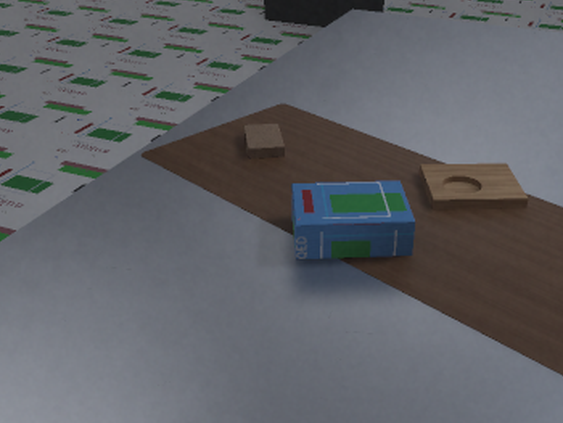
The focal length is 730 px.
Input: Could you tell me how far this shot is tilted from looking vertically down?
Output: approximately 61°
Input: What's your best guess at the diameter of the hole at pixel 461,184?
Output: approximately 0.039 metres
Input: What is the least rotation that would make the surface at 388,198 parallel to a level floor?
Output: approximately 0°
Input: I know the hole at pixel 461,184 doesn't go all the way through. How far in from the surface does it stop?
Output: approximately 0.007 metres
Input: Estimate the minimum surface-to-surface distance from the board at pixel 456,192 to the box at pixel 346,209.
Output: approximately 0.035 metres
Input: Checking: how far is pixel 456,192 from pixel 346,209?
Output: approximately 0.149 metres
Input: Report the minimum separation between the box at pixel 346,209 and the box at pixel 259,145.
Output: approximately 0.131 metres
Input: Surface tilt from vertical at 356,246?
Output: approximately 0°
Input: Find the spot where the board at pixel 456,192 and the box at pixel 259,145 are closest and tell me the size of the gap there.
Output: approximately 0.148 metres
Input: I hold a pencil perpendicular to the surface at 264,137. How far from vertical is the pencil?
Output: approximately 0°
